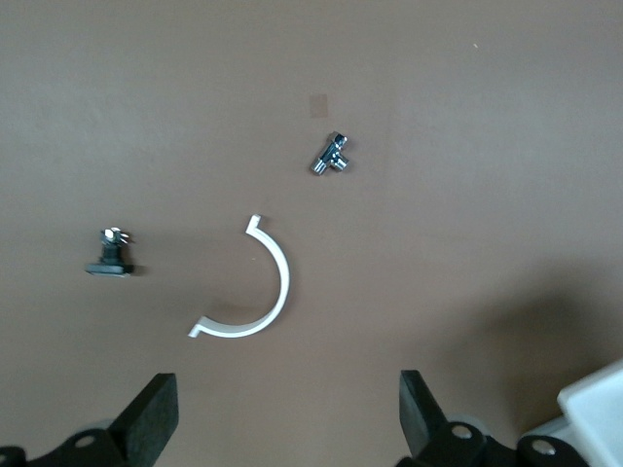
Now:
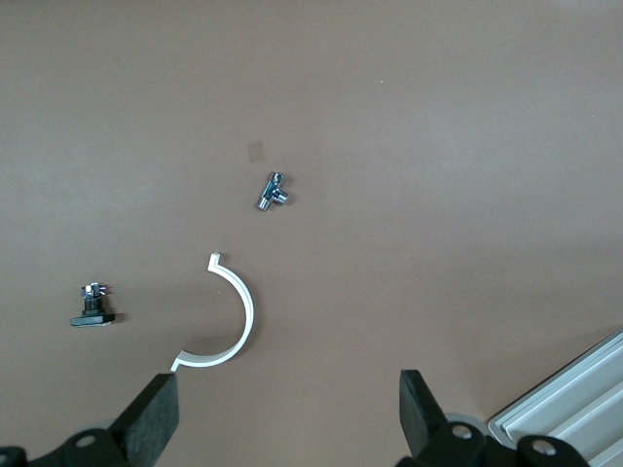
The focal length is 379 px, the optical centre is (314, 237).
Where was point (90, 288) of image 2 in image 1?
[110, 233]
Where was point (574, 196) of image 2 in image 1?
out of view
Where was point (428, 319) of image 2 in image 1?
[477, 320]
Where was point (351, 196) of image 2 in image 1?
[418, 173]
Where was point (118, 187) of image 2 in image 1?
[155, 123]
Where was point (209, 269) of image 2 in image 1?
[248, 231]
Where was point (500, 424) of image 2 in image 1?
hidden
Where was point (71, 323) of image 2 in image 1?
[86, 269]
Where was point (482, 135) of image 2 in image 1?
[577, 126]
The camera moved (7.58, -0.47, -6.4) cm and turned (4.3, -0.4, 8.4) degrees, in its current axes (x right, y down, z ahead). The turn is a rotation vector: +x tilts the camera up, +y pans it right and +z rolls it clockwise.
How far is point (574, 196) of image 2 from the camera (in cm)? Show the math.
Match in image 1: out of view, so can't triangulate
Depth by eye ~ 57.4 cm
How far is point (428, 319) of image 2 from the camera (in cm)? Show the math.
Match in image 1: (477, 320)
Lens distortion: small
Corrected for the turn = (477, 320) rotated by (-4.3, 0.4, -8.4) degrees = (496, 325)
Shift in x = 496 - 428 = 68 px
Pixels from centre = 496 - 314 = 182 px
Depth = (focal length * move right - pixels from centre * move ahead) / shift = (379 * 7.58 - 182 * (-6.4)) / 68 = (2872.82 - (-1164.8)) / 68 = 4037.62 / 68 = 59.4 cm
